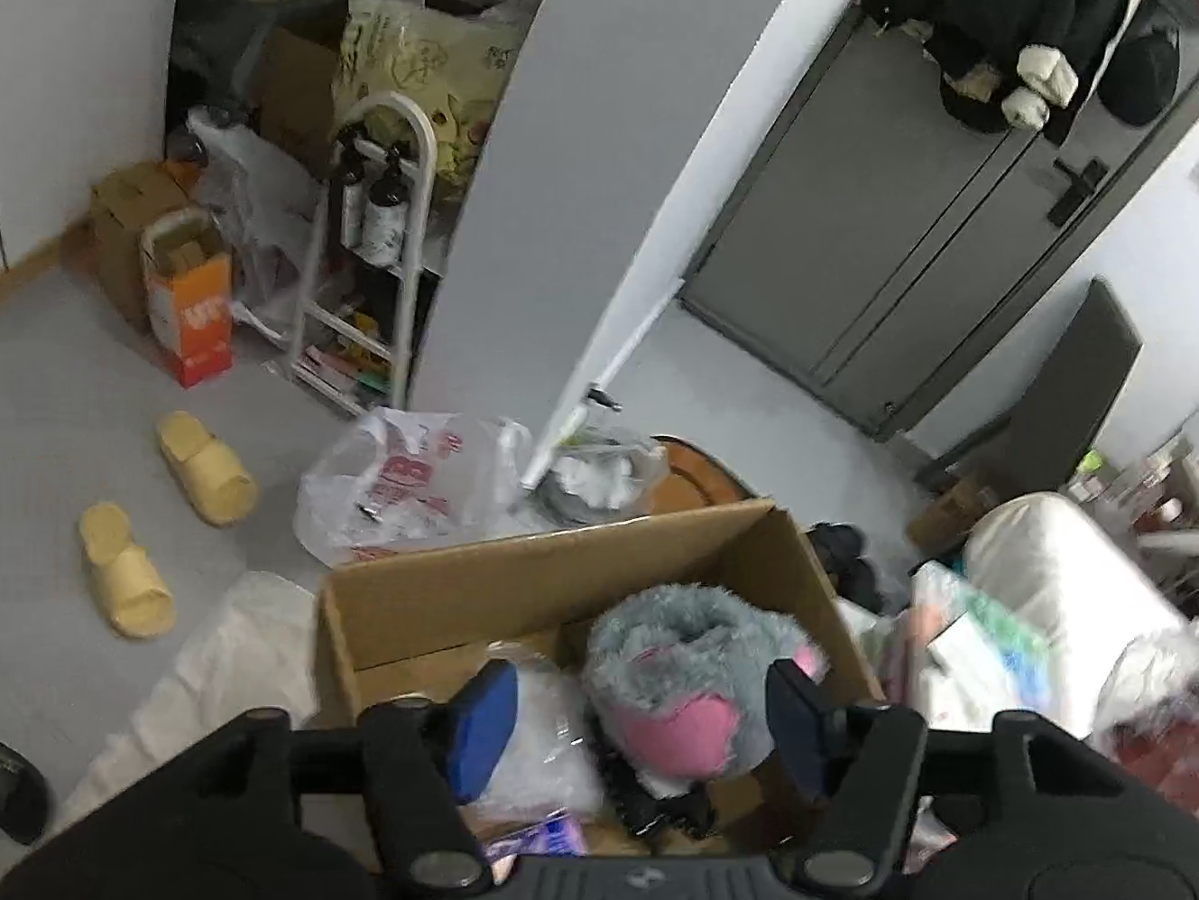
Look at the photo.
Is the grey plush toy narrow enough to grasp if the fingers open to 6.8 inches? Answer yes or no.
yes
What 3D move in camera directions (left/right, up/down, forward/back) takes the cardboard box at pixel [561, 579] to the position of the grey plush toy at pixel [696, 679]? Give it in inches.
right 2.1, then down 1.4, then back 0.9
